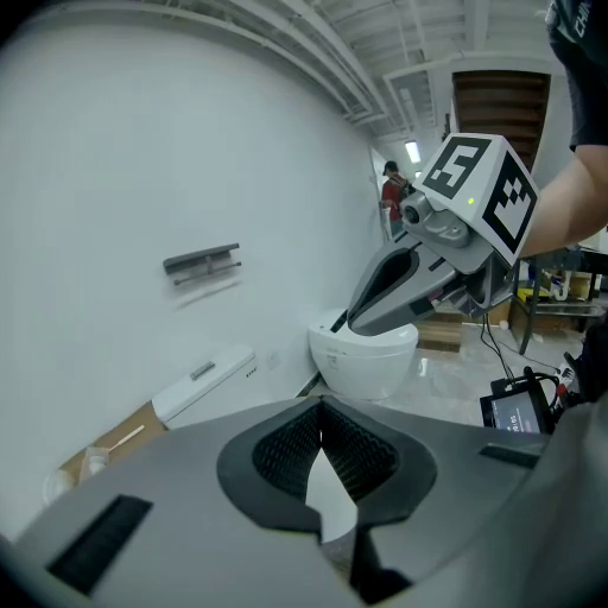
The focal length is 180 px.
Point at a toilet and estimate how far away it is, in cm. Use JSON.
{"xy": [358, 366], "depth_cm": 99.5}
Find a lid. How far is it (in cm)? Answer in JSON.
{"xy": [207, 377], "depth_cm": 47.7}
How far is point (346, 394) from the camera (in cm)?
118.2
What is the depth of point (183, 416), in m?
0.38
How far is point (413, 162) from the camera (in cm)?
327.3
